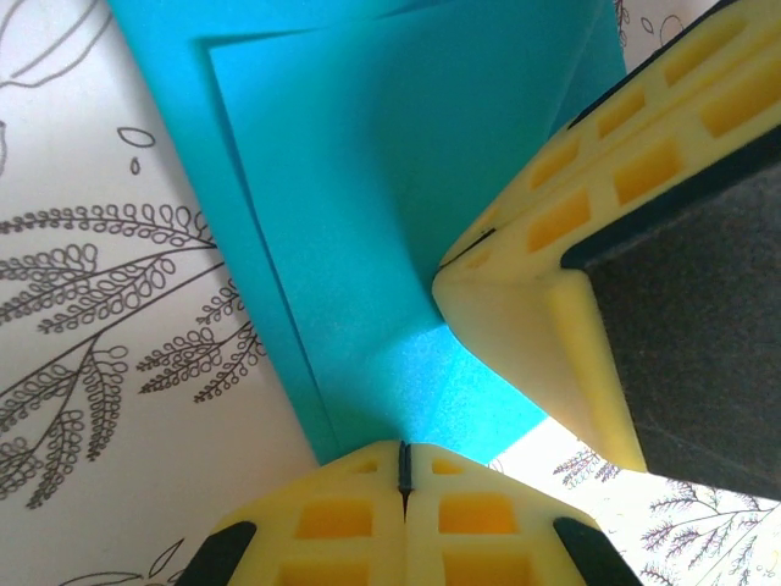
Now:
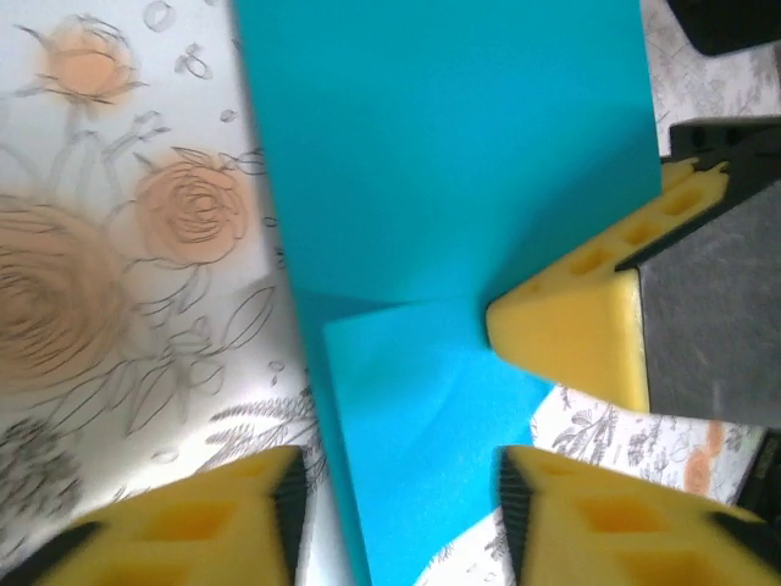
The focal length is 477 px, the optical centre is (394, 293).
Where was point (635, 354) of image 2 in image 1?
moved
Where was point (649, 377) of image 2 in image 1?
moved
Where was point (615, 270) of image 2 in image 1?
moved
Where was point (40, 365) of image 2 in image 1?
out of view
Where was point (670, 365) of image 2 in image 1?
moved
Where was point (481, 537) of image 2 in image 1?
[549, 457]
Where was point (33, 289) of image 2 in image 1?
out of view
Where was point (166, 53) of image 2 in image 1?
out of view
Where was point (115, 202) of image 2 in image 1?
out of view
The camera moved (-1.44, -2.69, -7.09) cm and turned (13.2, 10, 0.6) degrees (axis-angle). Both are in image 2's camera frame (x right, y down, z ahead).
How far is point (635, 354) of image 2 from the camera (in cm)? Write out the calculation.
Same point in image 1: it moved, so can't triangulate
Estimated depth ≈ 10.1 cm
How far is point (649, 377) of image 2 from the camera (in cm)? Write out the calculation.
Same point in image 1: it moved, so can't triangulate
Estimated depth ≈ 10.3 cm
